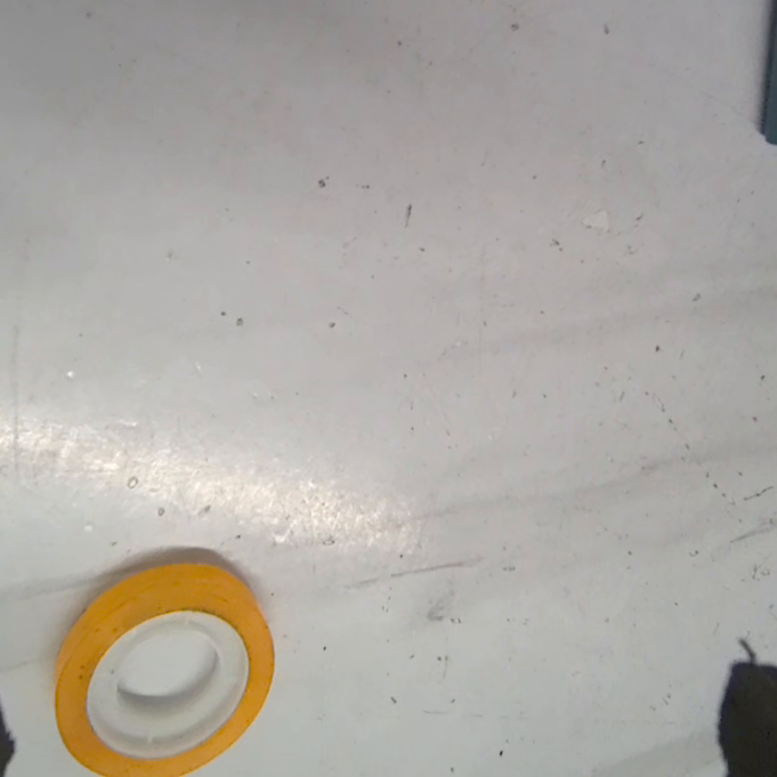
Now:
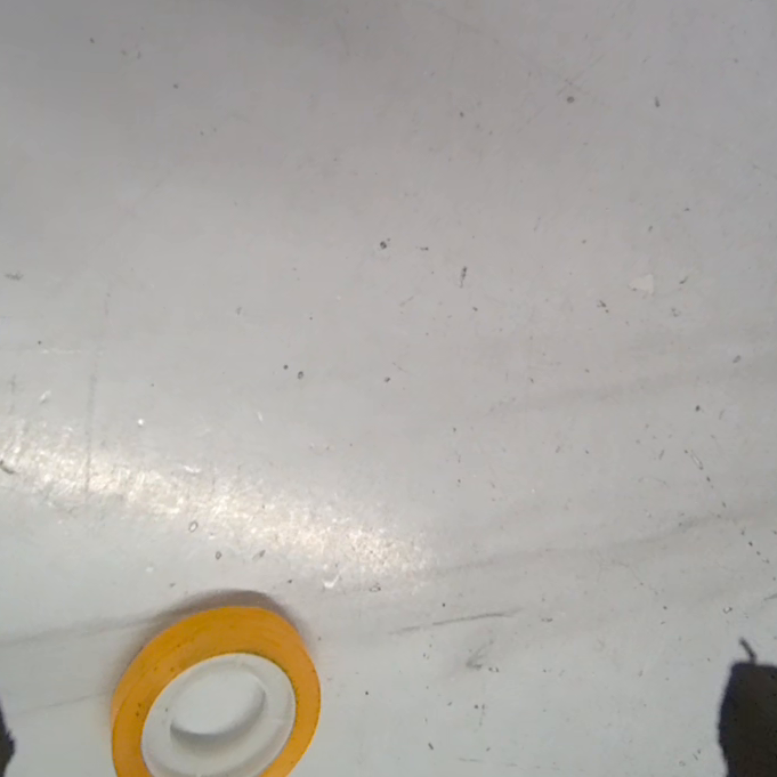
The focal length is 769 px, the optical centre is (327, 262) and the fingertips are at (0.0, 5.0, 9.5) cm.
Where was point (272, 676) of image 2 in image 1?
[223, 634]
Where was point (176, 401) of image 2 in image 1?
[106, 351]
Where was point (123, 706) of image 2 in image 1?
[66, 670]
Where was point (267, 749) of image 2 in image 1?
[221, 708]
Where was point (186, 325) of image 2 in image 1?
[114, 271]
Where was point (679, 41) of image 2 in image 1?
out of view
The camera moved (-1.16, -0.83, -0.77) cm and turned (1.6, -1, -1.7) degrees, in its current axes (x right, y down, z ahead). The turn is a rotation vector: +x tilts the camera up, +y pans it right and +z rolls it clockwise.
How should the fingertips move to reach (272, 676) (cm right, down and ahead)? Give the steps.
In image 1: (223, 634)
Lens distortion: small
Without the rotation = (223, 634) rotated by (-1.6, 1, 1.7) degrees = (224, 657)
Shift in x = 224 - 272 = -48 px
Pixels from centre = 224 - 327 = -103 px
Depth = (focal length * move right - pixels from centre * move ahead) / shift = (769 * (-1.16) - (-103) * (-0.77)) / (-48) = (-892.04 - 79.31) / (-48) = -971.35 / (-48) = 20.2 cm
Right of the camera ≈ -1.5 cm
Down from the camera ≈ 10.2 cm
From the fingertips = (right, down, depth) - fingertips = (-1.5, 10.2, 20.2) - (0.0, 5.0, 9.5) = (-1.5, 5.2, 10.7) cm
Would the fingertips close on that exact spot? no
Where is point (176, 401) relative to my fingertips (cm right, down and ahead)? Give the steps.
In image 1: (106, 351)
Lens distortion: small
Without the rotation = (106, 351) rotated by (-1.6, 1, 1.7) degrees = (117, 366)
Shift in x = 117 - 176 = -59 px
Pixels from centre = 117 - 327 = -210 px
Depth = (focal length * move right - pixels from centre * move ahead) / shift = (769 * (-1.16) - (-210) * (-0.77)) / (-59) = (-892.04 - 161.7) / (-59) = -1053.74 / (-59) = 17.9 cm
Right of the camera ≈ -3.5 cm
Down from the camera ≈ 3.0 cm
From the fingertips = (right, down, depth) - fingertips = (-3.5, 3.0, 17.9) - (0.0, 5.0, 9.5) = (-3.5, -2.0, 8.4) cm
Would the fingertips close on that exact spot? no
